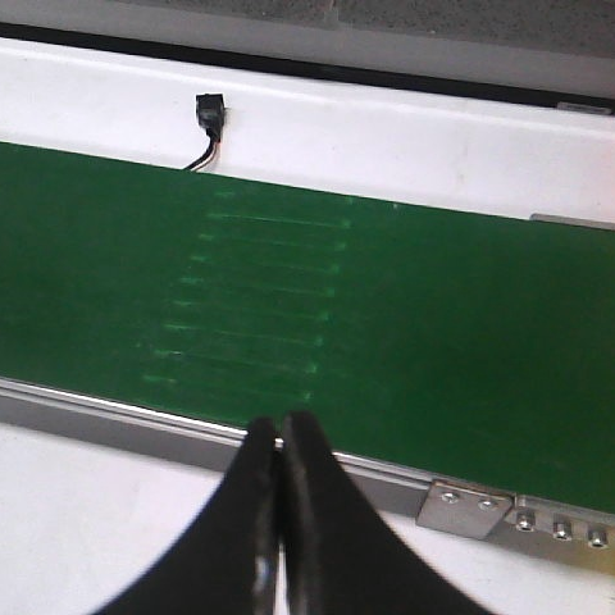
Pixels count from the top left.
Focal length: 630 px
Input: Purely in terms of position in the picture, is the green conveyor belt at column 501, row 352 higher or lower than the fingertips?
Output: Higher
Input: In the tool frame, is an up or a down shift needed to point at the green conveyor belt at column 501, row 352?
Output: Down
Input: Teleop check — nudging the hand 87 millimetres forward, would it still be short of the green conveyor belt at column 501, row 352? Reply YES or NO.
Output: YES
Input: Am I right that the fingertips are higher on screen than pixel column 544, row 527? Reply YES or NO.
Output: YES
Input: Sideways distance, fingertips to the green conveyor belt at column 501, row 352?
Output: Right 10.0 centimetres
